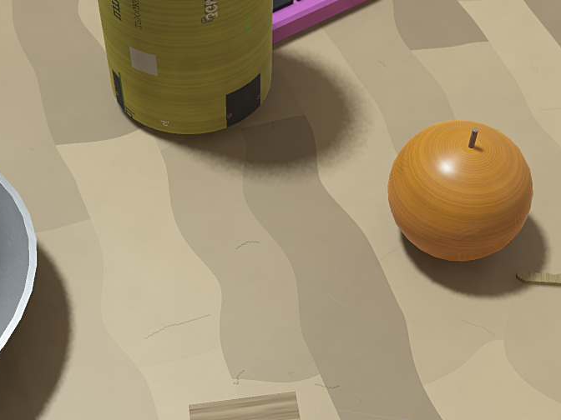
I need the depth offset of the point at x=401, y=103 relative to the point at x=445, y=192, please. (in inches) 4.1
Work out how far the point at x=281, y=282 is from the point at x=270, y=74. (in inches) 4.8
Depth reading at the point at x=270, y=74? (in inches) 19.4
So how far away from us is the point at x=281, y=282 in this picture? (in inches) 16.8
I need to know: is the point at x=384, y=192 over 40 in from the camera? no
What depth does the camera see the point at x=543, y=188 at? (in inches) 18.2
Need depth of the point at x=207, y=56 from the camera. (in inches) 17.1
